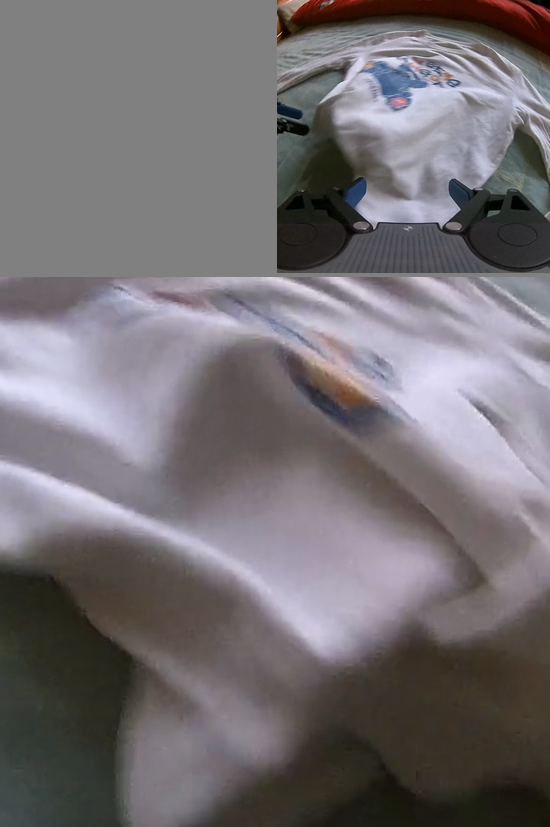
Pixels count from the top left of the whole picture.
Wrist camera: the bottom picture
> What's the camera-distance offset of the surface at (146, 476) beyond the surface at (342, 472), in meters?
0.030 meters
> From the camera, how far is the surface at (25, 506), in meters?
0.205 meters
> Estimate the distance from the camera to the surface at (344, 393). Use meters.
0.191 meters
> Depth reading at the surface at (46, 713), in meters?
0.199 meters
